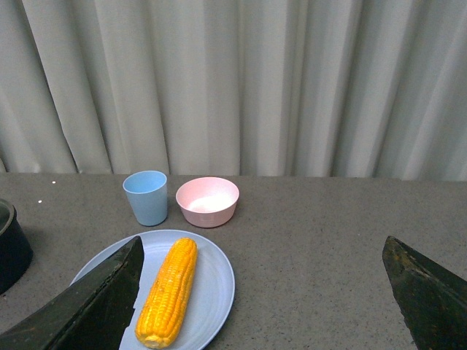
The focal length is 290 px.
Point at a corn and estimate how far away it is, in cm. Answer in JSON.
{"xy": [163, 313], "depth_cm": 33.3}
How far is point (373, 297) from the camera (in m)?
0.40
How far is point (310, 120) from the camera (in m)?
0.66
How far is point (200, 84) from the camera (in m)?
0.59
